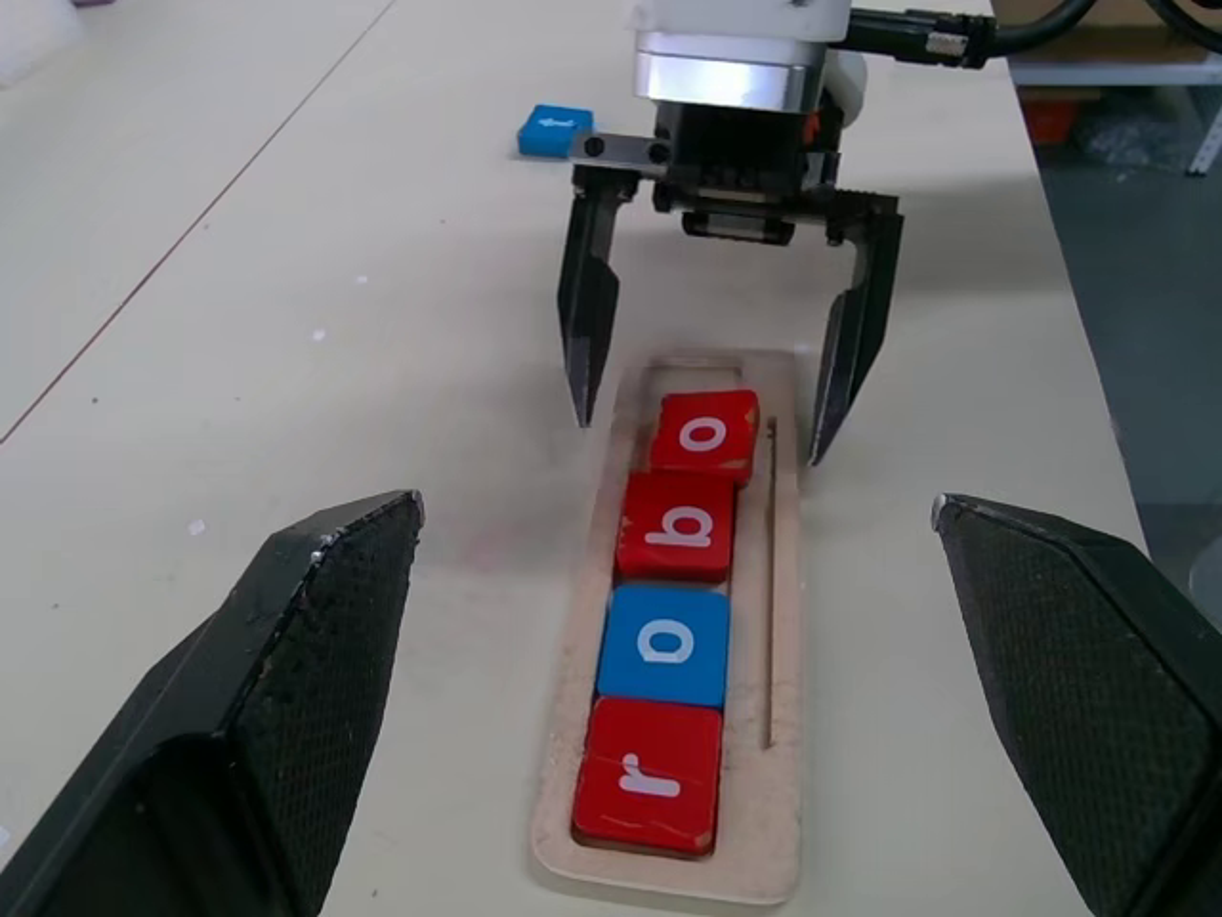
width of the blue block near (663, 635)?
I'd estimate 1.2 in.
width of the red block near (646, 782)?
I'd estimate 1.2 in.
